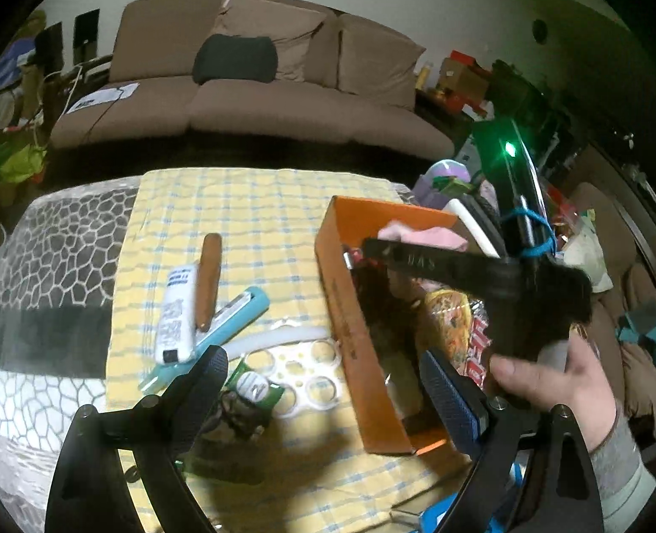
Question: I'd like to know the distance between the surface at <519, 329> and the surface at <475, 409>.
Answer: around 8 cm

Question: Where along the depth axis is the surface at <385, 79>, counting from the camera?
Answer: around 120 cm

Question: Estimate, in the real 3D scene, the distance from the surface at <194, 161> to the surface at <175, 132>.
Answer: around 14 cm

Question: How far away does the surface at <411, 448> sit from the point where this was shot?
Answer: around 16 cm

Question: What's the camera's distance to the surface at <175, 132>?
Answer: around 70 cm

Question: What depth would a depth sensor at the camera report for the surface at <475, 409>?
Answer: around 7 cm

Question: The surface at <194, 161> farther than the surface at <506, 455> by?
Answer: around 77 cm

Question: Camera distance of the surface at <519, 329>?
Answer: around 12 cm

